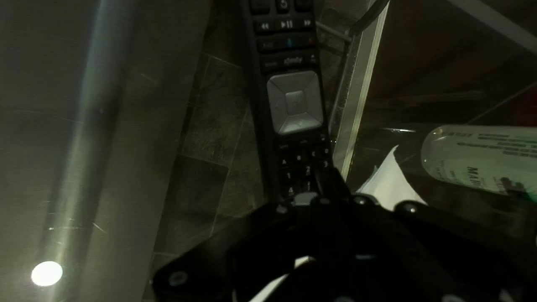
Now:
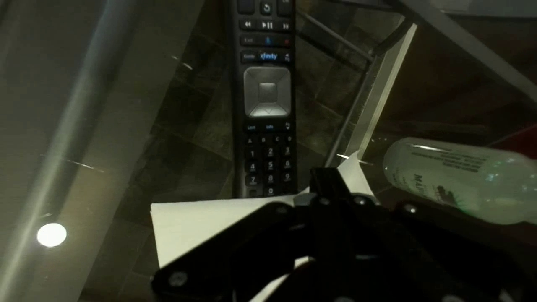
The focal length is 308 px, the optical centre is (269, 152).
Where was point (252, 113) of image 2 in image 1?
[282, 129]
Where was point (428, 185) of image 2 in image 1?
[486, 177]
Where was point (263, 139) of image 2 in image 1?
[298, 157]
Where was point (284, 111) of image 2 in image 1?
[317, 121]
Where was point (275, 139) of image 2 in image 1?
[311, 154]
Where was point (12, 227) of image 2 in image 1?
out of view
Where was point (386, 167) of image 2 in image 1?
[425, 161]
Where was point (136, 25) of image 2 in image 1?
[130, 47]
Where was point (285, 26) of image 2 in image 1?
[306, 22]
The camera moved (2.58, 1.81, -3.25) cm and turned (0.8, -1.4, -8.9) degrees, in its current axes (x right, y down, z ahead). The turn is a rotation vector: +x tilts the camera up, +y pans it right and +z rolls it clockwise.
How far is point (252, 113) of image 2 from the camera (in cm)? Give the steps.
In image 1: (282, 129)
Lens distortion: small
With the camera's turn undone = (282, 129) rotated by (-0.8, 1.4, 8.9) degrees = (293, 136)
Parallax in x = 293 - 252 = 41 px
Pixels from centre = 293 - 269 = 24 px
Depth = (focal length · move right - pixels from centre · move ahead) / parallax = (308 · 2.58 - 24 · (-3.25)) / 41 = (794.64 - (-78)) / 41 = 872.64 / 41 = 21.3 cm
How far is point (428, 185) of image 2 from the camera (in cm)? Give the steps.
In image 1: (486, 177)
Lens distortion: small
With the camera's turn undone = (486, 177) rotated by (-0.8, 1.4, 8.9) degrees = (491, 216)
Parallax in x = 491 - 428 = 63 px
Pixels from centre = 491 - 269 = 222 px
Depth = (focal length · move right - pixels from centre · move ahead) / parallax = (308 · 2.58 - 222 · (-3.25)) / 63 = (794.64 - (-721.5)) / 63 = 1516.14 / 63 = 24.1 cm
